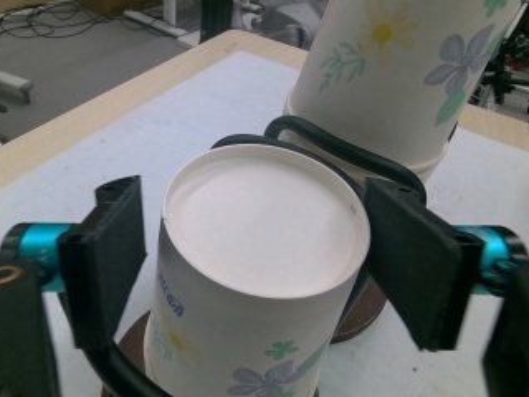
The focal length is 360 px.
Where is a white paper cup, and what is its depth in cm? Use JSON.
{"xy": [265, 235], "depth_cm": 8.5}
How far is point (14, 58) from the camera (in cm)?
167.6
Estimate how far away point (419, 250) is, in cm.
7.7
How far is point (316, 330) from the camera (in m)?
0.081
